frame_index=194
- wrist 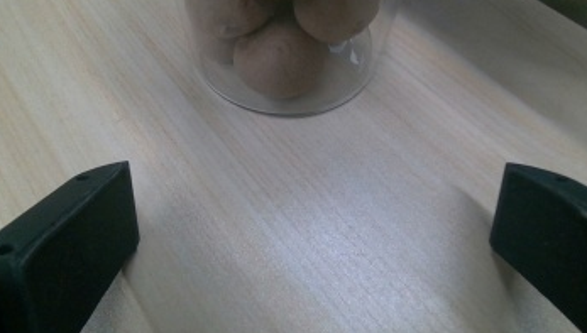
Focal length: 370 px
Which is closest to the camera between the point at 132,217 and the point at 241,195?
That would be the point at 132,217.

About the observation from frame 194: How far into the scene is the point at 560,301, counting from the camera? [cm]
It's about 7 cm away.

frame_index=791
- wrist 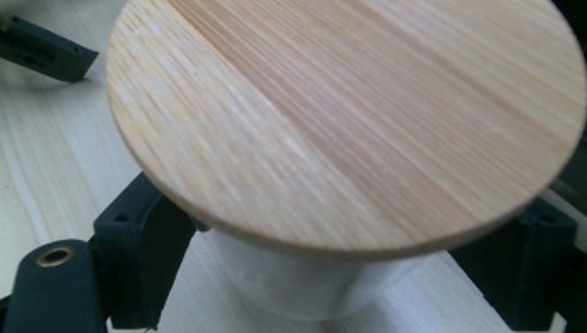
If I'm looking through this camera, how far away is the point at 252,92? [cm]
The camera is 6 cm from the point at 252,92.

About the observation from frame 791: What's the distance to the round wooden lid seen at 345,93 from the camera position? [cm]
The round wooden lid seen at 345,93 sits about 6 cm away.

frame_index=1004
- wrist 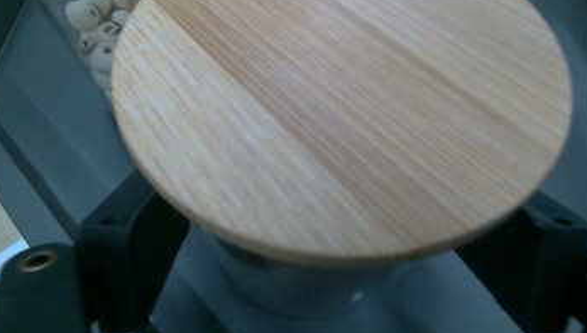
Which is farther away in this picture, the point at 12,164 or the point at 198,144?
Farther: the point at 12,164

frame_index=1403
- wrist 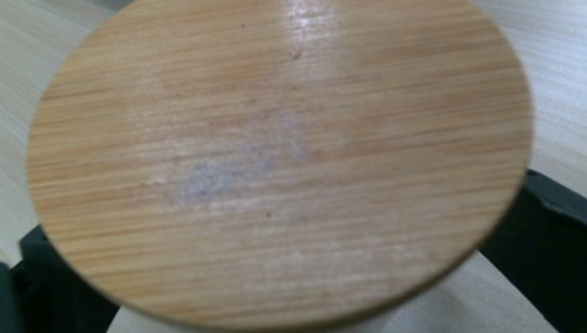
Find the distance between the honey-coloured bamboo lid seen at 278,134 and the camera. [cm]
Around 6 cm.

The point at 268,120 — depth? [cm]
Around 6 cm.

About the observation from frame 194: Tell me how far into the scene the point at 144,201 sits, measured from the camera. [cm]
Looks like 12 cm.

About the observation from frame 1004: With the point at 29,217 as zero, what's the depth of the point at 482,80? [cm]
My estimate is -6 cm.

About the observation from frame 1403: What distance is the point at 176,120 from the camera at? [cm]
I'd estimate 6 cm.

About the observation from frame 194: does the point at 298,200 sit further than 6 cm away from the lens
Yes

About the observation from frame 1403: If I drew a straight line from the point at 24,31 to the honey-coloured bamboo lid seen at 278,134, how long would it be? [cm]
About 30 cm apart.

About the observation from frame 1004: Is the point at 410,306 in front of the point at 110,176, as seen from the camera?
Yes

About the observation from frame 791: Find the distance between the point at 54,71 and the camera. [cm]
Roughly 18 cm.

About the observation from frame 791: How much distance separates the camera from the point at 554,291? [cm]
7 cm.

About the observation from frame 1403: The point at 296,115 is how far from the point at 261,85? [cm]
Roughly 1 cm in a straight line.

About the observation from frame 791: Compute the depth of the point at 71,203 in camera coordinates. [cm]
The depth is 15 cm.

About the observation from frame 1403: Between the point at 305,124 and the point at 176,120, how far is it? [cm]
2 cm

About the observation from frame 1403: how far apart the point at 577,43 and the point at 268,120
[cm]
I'd say 22 cm.

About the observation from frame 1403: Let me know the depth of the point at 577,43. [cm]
Maybe 20 cm.

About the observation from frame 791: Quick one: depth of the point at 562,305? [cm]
Its depth is about 7 cm.

